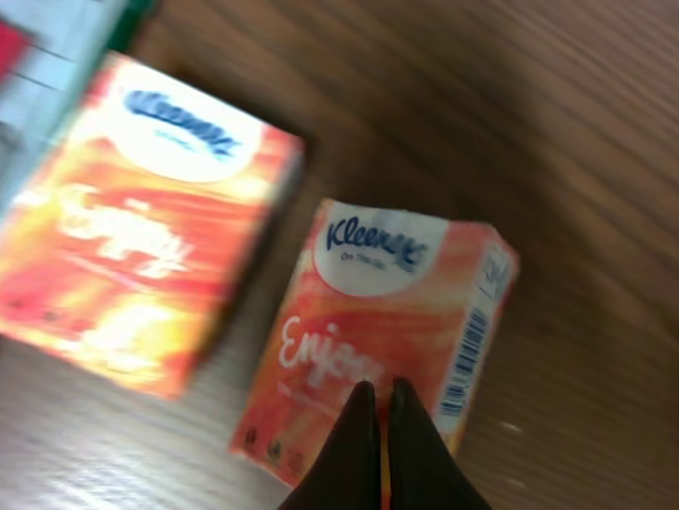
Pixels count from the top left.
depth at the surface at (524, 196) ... 16.1 centimeters
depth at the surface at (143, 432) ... 13.4 centimeters
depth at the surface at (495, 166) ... 16.1 centimeters
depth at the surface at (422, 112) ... 15.9 centimeters
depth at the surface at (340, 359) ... 10.4 centimeters
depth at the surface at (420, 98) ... 16.0 centimeters
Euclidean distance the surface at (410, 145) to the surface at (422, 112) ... 1.3 centimeters
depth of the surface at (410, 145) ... 15.7 centimeters
